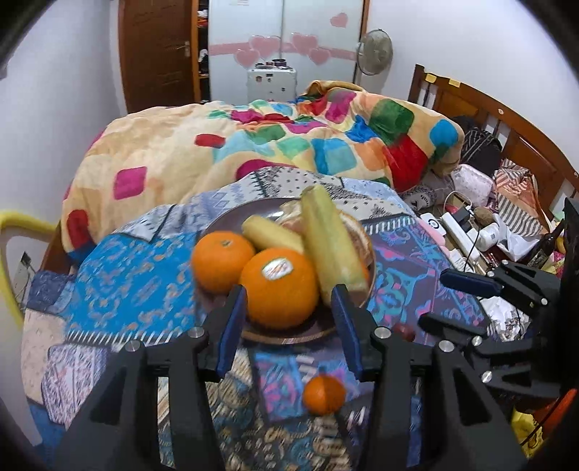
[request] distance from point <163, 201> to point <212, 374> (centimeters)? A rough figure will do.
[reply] 43
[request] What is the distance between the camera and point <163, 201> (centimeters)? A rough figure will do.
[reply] 40
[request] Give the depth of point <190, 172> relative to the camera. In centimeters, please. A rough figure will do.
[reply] 44
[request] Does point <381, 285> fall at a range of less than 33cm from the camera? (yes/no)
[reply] yes
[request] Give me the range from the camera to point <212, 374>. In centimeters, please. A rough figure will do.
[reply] 6
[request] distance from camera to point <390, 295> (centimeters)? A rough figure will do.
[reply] 22
